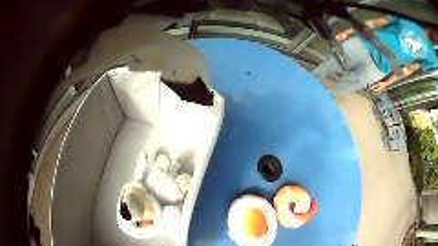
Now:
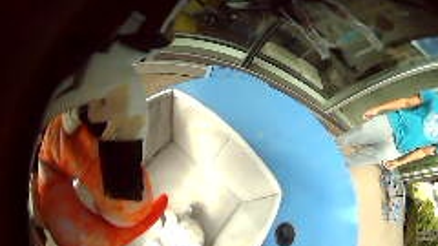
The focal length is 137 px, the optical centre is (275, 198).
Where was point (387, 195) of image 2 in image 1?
[385, 125]
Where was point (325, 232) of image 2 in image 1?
[319, 159]
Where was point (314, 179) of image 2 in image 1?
[290, 106]
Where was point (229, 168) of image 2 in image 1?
[176, 109]
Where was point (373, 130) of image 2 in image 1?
[347, 54]
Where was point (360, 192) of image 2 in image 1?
[354, 125]
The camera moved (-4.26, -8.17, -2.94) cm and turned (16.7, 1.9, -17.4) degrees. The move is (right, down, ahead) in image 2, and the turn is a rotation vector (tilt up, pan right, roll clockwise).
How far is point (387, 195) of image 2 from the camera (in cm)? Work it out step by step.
In image 1: (385, 125)
Lens distortion: too large to triangulate
Depth ≈ 364.9 cm
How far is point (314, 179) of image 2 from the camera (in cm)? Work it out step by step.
In image 1: (290, 106)
Lens distortion: too large to triangulate
Depth ≈ 50.2 cm
